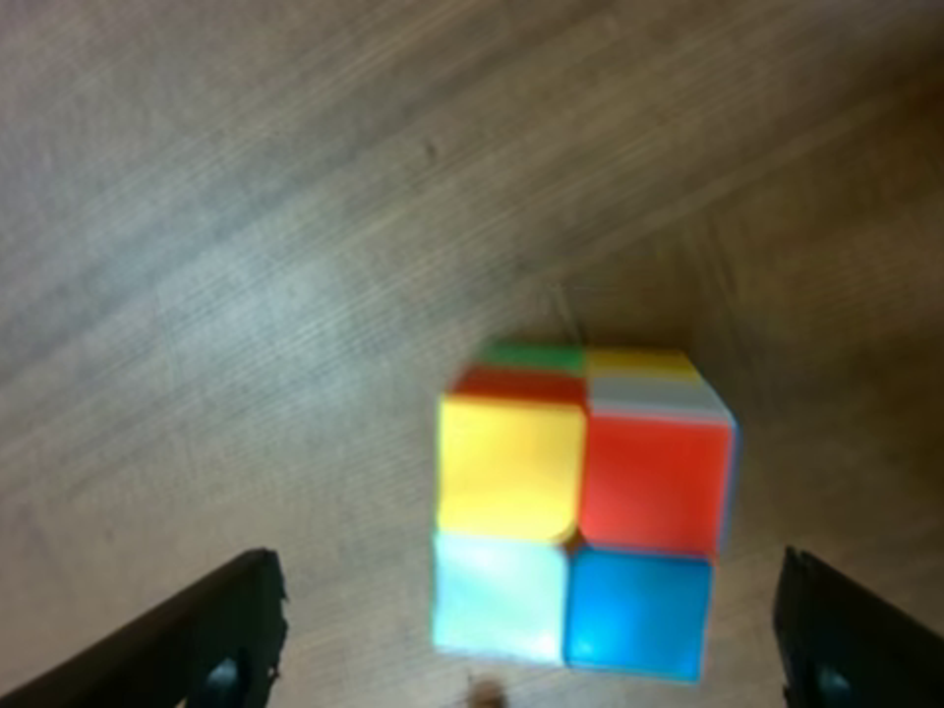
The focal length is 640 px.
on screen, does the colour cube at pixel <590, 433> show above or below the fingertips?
Above

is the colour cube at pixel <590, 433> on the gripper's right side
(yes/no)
Yes

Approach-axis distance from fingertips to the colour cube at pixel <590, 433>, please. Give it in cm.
Around 2.1 centimeters

